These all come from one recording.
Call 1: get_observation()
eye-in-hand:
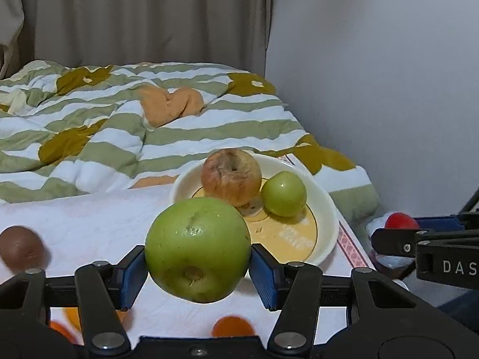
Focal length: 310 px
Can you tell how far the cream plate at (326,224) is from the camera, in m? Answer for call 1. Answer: 0.349 m
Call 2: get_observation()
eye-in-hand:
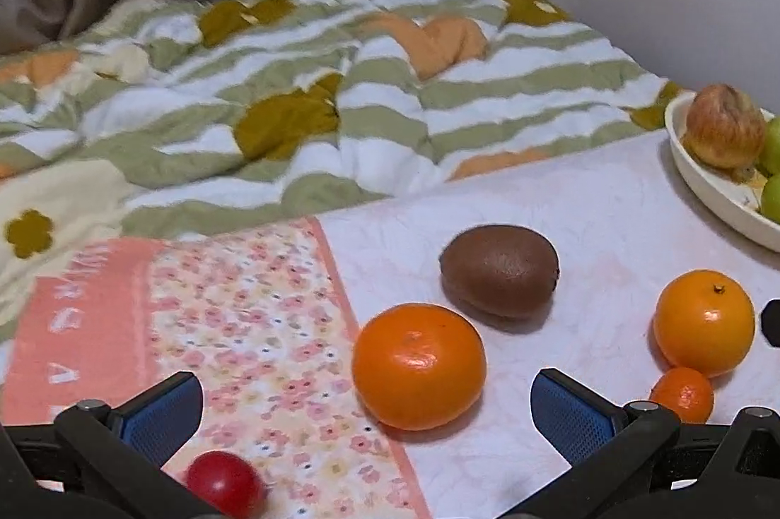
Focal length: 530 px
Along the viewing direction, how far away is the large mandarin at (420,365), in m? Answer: 0.211 m
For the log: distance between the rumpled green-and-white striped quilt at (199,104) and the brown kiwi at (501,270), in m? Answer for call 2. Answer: 0.635 m
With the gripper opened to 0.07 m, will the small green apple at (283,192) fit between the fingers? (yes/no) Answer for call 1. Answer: yes
